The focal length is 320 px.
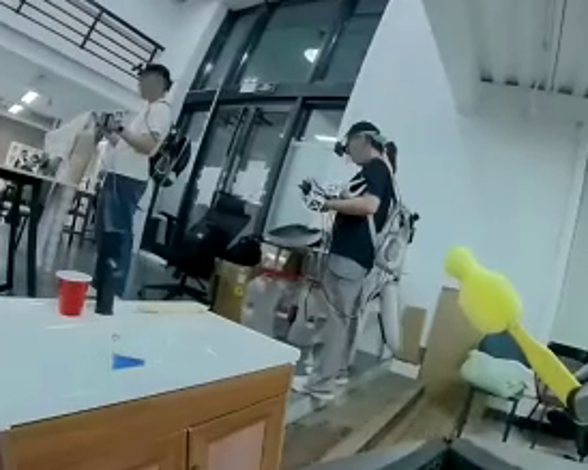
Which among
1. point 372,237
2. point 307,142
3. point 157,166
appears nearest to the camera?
point 372,237

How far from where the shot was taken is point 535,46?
1.79 meters

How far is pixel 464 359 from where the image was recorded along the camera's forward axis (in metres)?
2.10

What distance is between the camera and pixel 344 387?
6.001 feet

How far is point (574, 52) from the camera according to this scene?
1.61 m

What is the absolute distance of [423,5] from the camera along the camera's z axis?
178.7 centimetres

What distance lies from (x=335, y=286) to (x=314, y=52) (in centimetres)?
374.9

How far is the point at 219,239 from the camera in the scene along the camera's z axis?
10.192ft

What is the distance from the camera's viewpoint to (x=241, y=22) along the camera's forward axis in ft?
17.50

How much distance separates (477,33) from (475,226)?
1.54 meters

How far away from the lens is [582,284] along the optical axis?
180.4 cm

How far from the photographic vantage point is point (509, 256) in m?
2.16

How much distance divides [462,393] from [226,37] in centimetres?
610.4

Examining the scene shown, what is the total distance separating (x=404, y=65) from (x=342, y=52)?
1.23 metres

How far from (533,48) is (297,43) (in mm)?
3382

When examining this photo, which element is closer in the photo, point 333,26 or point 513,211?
point 513,211

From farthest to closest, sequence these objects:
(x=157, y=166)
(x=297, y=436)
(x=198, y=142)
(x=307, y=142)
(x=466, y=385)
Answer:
(x=198, y=142)
(x=307, y=142)
(x=157, y=166)
(x=466, y=385)
(x=297, y=436)

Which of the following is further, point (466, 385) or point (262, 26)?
point (262, 26)

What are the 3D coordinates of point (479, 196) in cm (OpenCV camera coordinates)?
(149.1, -37.2, 240.2)

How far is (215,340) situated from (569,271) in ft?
8.37

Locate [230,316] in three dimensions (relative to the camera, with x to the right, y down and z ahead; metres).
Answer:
(-0.528, 0.639, 2.736)

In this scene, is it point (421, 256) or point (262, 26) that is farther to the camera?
point (262, 26)

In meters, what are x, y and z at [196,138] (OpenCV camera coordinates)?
(-1.456, -1.388, 5.066)
